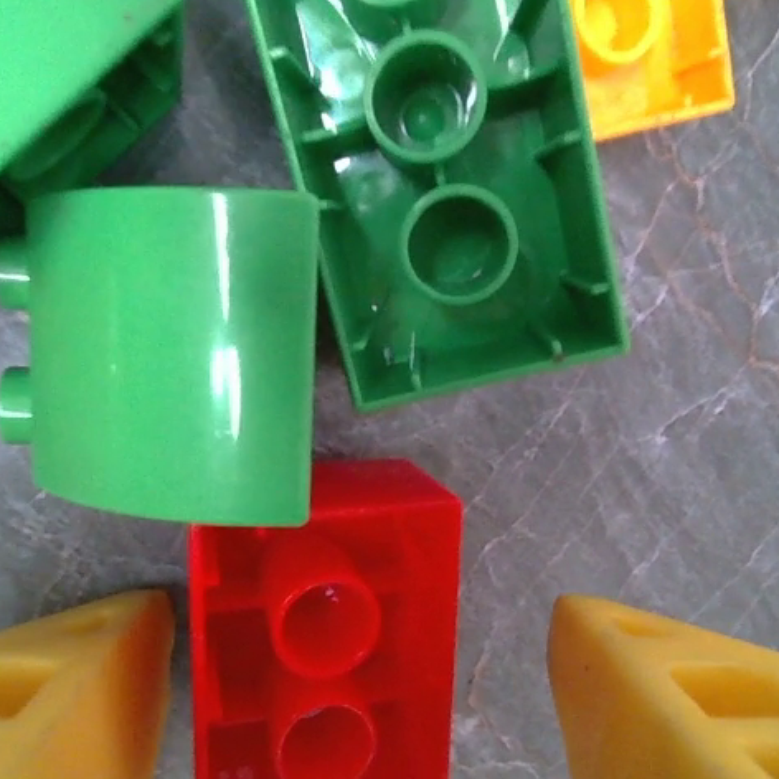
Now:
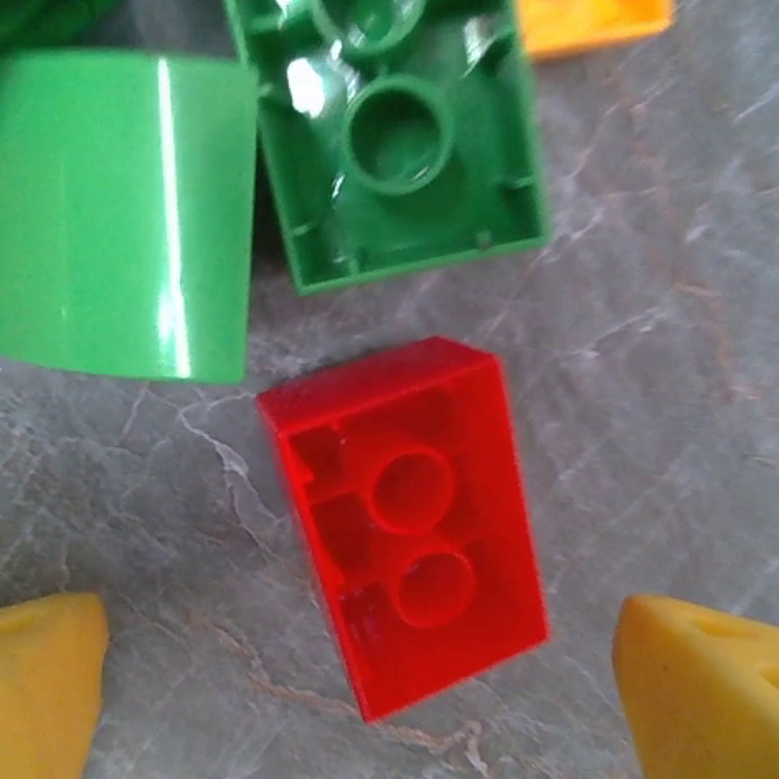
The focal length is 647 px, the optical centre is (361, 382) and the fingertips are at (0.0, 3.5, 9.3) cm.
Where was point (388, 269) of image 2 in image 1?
[453, 383]
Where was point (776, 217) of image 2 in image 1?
out of view
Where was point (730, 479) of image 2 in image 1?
out of view
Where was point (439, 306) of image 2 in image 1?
[500, 399]
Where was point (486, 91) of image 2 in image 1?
[549, 191]
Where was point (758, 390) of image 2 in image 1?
out of view
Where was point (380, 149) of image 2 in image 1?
[438, 254]
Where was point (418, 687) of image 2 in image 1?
out of view
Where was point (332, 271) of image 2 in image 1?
[390, 379]
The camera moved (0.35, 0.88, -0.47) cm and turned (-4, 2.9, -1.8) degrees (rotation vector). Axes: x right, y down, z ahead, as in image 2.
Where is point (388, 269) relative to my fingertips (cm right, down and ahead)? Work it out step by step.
Same point in image 1: (453, 383)
Lens distortion: small
Corrected for the turn = (453, 383) rotated by (4, -2.9, 1.8) degrees = (421, 340)
Disparity in y = 340 - 269 = 71 px
Pixels from centre = 340 - 382 = -42 px
Depth = (focal length * move down - pixels from centre * move ahead) / disparity = (647 * 0.88 - (-42) * (-0.47)) / 71 = (569.36 - 19.74) / 71 = 549.62 / 71 = 7.7 cm
Right of the camera = (x - centre x) * depth / focal length = (388 - 361) * 7.7 / 647 = 0.3 cm
Down from the camera = (y - centre y) * depth / focal length = (269 - 382) * 7.7 / 647 = -1.3 cm
Offset = (right, down, depth) - fingertips = (0.3, -1.3, 7.7) - (0.0, 3.5, 9.3) = (0.3, -4.8, -1.6) cm
Between the fingers? no
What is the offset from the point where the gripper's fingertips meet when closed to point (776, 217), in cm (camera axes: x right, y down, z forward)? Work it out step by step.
Same point in image 1: out of view, so can't triangulate
Estimated depth ~ 12.7 cm
Right of the camera = (x - centre x) * depth / focal length = (776 - 361) * 12.7 / 647 = 8.1 cm
Down from the camera = (y - centre y) * depth / focal length = (217 - 382) * 12.7 / 647 = -3.2 cm
Offset = (right, down, depth) - fingertips = (8.1, -3.2, 12.7) - (0.0, 3.5, 9.3) = (8.1, -6.7, 3.4) cm
Between the fingers? no
